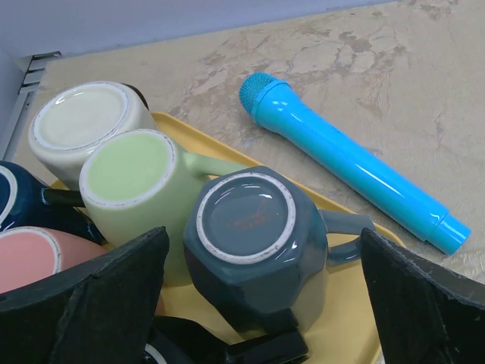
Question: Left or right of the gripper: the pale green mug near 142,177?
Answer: Left

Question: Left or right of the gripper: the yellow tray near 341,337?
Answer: Right

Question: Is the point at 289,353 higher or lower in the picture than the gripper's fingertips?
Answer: Lower

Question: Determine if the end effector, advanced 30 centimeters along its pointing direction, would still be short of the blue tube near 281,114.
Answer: Nope

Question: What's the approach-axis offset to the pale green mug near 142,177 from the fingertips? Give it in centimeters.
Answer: 4.2 centimeters

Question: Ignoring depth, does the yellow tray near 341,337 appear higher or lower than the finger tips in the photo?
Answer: Lower

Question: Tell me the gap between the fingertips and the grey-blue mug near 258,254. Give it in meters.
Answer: 0.013 meters

